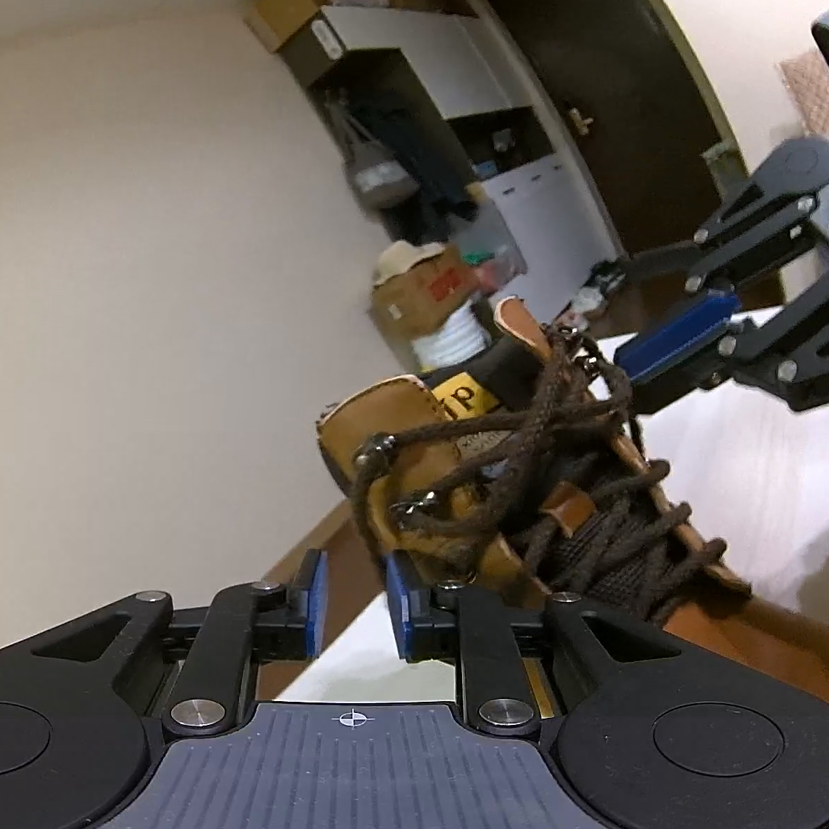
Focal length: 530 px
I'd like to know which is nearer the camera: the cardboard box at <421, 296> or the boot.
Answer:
the boot
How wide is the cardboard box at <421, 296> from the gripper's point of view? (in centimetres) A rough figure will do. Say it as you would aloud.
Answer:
twenty-seven centimetres
